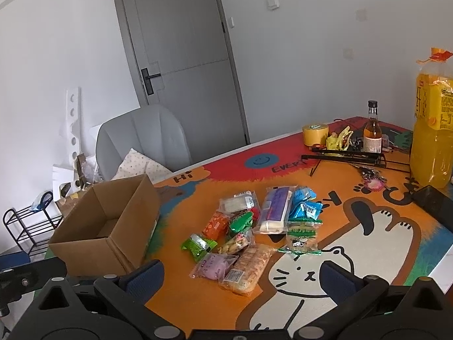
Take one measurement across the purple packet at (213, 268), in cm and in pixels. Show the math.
True size ≈ 4.0 cm
Edges: (212, 280), (216, 253)
Size in the image = √((216 − 212)² + (280 − 253)²) = 27 px
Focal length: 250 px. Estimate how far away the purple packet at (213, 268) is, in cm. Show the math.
Distance = focal length × true size ÷ size in the image = 250 × 4.0 ÷ 27 = 37.0 cm
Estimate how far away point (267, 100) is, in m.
1.674
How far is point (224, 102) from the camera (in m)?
2.051
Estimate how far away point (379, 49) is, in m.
0.668
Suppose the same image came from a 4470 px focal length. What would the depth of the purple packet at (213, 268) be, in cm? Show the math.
Distance = focal length × true size ÷ size in the image = 4470 × 4.0 ÷ 27 = 662.2 cm
